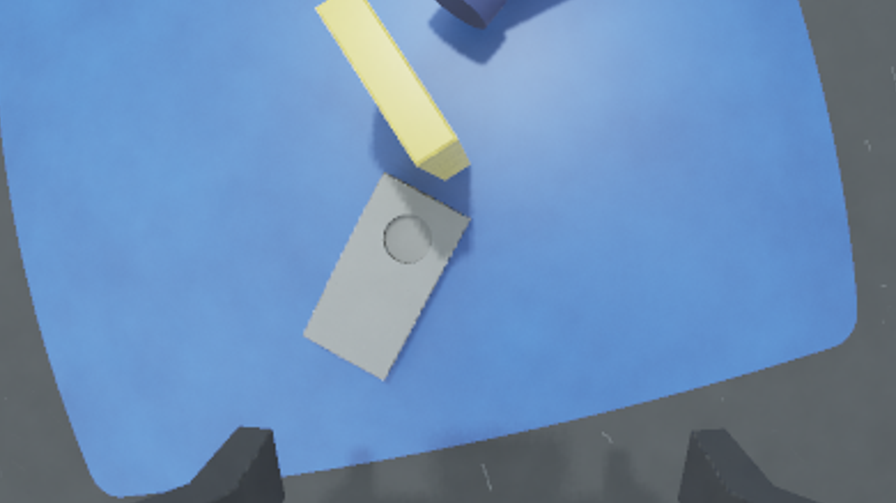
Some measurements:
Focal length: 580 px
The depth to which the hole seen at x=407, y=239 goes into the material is 0.2 inches.
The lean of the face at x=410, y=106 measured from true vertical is 90 degrees.
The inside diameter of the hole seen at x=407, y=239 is 0.8 inches.
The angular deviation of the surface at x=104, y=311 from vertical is 90 degrees.
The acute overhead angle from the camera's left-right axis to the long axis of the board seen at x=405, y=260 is 62 degrees.
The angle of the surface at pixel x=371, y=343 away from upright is 90 degrees.
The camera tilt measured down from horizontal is 84 degrees.
